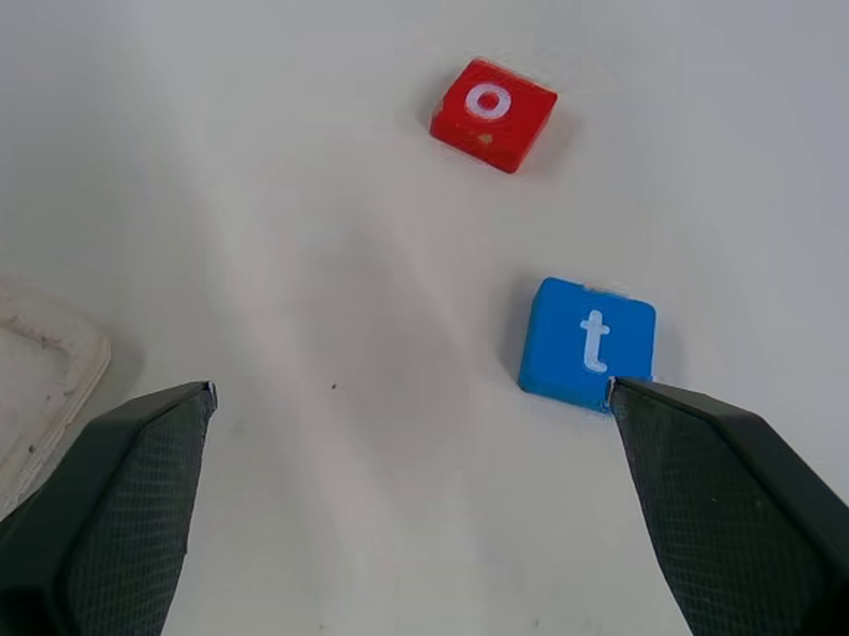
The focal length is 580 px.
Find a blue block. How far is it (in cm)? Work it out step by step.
Location: (591, 337)
Endpoints: (528, 331), (650, 363)
Size in pixels = sqrt((650 - 528)**2 + (363 - 331)**2) = 126 px
Real size ~ 3.2 cm
Distance from the camera = focal length * real size / size in pixels = 580 * 3.2 / 126 = 14.7 cm
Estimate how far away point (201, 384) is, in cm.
10.4
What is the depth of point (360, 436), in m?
0.147
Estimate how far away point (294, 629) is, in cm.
12.7
